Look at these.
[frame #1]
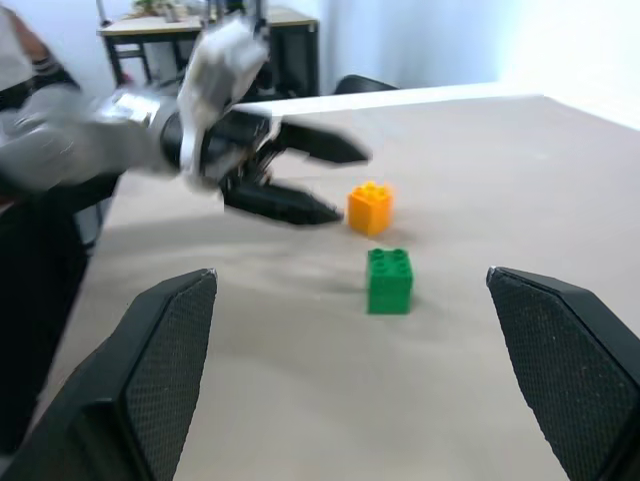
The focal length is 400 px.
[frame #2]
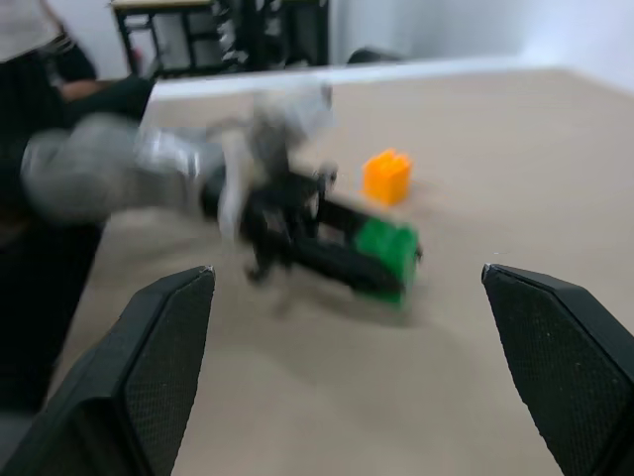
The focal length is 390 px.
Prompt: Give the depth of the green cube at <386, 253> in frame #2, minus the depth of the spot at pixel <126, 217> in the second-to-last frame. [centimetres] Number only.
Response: -17.6

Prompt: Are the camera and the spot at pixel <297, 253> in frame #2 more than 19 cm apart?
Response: Yes.

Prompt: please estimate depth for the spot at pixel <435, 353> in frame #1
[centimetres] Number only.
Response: 25.8

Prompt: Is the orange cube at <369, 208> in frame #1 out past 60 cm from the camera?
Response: No.

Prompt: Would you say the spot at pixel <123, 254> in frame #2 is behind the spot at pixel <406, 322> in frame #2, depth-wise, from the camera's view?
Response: Yes.

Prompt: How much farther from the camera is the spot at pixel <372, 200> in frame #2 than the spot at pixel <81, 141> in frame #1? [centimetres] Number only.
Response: 9.0

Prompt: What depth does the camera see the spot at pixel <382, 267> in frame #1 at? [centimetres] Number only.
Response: 27.7

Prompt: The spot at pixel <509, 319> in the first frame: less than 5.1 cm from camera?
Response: No.

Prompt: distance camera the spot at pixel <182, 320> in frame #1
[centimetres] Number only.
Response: 7.8

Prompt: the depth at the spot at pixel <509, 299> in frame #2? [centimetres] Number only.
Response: 8.9

